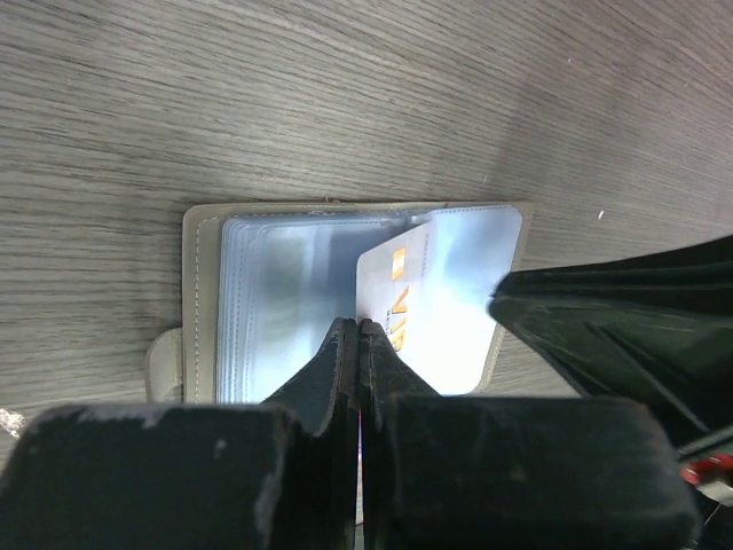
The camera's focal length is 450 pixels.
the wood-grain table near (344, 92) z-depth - 5.6 in
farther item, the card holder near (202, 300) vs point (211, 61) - The card holder near (202, 300)
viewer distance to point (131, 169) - 4.7 in
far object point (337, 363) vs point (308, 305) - Point (308, 305)
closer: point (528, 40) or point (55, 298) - Point (55, 298)
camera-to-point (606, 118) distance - 8.7 in
